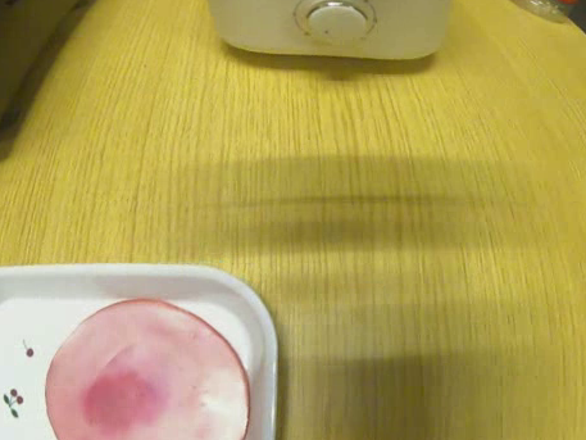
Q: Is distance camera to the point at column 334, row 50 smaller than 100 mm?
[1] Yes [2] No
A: 2
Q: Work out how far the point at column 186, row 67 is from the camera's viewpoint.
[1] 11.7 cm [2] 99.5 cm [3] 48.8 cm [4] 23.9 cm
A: 4
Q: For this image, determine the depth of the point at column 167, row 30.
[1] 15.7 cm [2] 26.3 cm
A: 2
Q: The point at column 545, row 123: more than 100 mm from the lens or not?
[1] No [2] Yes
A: 2
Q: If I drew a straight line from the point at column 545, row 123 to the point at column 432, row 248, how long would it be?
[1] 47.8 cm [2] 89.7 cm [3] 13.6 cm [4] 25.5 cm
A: 3
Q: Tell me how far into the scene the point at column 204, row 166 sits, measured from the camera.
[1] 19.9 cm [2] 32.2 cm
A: 1
